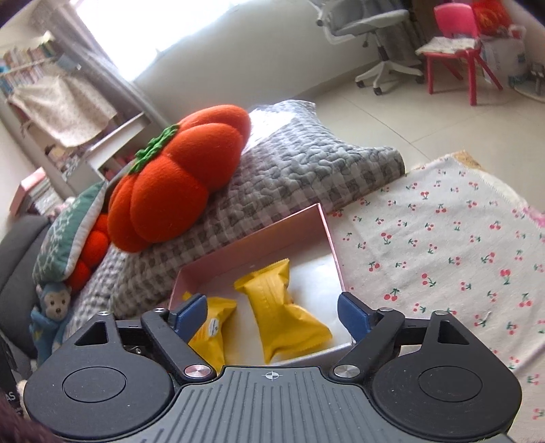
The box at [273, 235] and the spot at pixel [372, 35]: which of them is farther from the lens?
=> spot at pixel [372, 35]
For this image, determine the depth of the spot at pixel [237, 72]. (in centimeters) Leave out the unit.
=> 174.5
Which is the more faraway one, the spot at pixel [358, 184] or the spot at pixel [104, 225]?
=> spot at pixel [104, 225]
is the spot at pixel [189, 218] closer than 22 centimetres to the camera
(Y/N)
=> N
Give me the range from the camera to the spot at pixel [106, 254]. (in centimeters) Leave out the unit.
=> 68.3
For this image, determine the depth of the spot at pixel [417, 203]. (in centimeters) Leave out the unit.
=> 29.3
